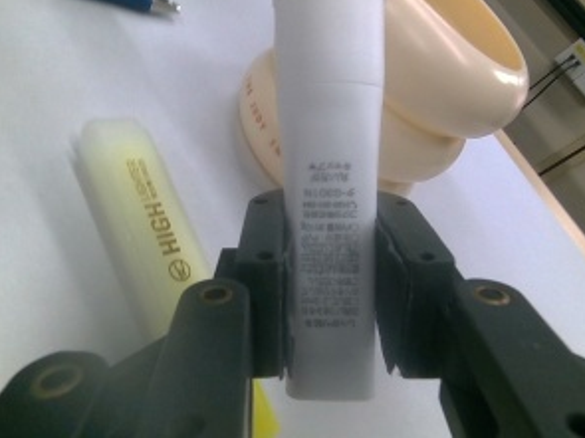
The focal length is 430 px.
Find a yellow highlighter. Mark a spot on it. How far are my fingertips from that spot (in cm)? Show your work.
Where the fingertips would meet: pixel (324, 224), depth ~ 11.2 cm
Yellow highlighter: pixel (159, 260), depth ~ 13.5 cm
Ahead = object depth - fingertip depth = 13.5 - 11.2 = 2.3 cm
Right of the fingertips ~ -5.0 cm
Down from the fingertips ~ 1.3 cm
Total distance = sqrt(ahead**2 + right**2 + down**2) = sqrt(2.3**2 + (-5.0)**2 + 1.3**2) = 5.7 cm
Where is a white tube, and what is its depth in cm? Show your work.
Position in the image: (328, 4)
Opposite edges: (286, 186), (375, 186)
Size in the image = 375 - 286 = 89 px
True size ~ 1.9 cm
Depth = focal length * true size / size in the image = 430 * 1.9 / 89 = 9.2 cm
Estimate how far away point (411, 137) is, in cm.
16.8
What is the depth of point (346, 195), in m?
0.089
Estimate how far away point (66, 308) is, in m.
0.125
